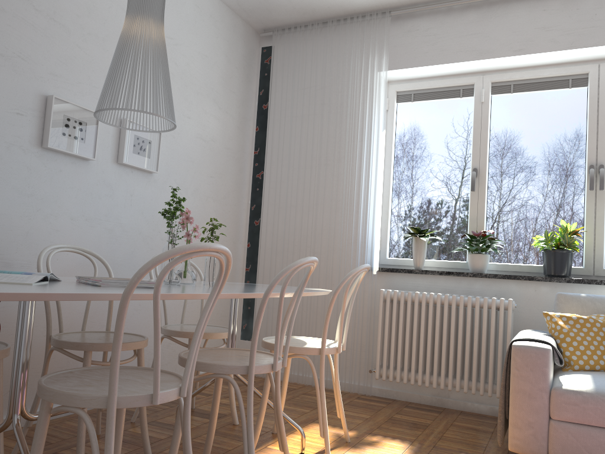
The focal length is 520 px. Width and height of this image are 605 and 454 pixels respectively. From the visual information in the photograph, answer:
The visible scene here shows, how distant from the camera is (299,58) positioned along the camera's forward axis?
4269mm

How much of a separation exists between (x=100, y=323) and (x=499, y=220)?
2.79 metres

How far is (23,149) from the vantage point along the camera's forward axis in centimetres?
260

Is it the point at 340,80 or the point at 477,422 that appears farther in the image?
the point at 340,80

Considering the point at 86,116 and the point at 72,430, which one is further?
the point at 86,116

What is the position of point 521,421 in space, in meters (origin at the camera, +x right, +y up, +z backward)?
(0.99, -0.84, -2.37)

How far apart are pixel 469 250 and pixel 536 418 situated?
1.44 meters

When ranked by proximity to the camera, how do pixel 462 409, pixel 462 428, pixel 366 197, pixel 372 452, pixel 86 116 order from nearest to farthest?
1. pixel 372 452
2. pixel 86 116
3. pixel 462 428
4. pixel 462 409
5. pixel 366 197

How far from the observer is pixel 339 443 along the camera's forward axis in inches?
106

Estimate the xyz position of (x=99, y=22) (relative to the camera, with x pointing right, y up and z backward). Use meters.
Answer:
(-1.16, 1.22, -3.00)

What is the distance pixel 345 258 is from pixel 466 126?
1357 millimetres

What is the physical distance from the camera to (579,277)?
3528 millimetres

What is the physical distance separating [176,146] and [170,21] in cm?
83

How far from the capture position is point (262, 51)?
4.57 m

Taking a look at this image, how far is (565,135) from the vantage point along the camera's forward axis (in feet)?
12.0

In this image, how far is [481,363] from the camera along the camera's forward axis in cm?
333

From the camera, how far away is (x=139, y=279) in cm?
127

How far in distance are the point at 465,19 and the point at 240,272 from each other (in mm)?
2601

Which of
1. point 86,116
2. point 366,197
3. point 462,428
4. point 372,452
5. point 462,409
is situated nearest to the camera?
point 372,452

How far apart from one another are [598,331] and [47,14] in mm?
3281

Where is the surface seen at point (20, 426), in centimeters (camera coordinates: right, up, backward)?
(-84, -56, -155)

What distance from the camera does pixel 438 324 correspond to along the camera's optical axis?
3.47 metres
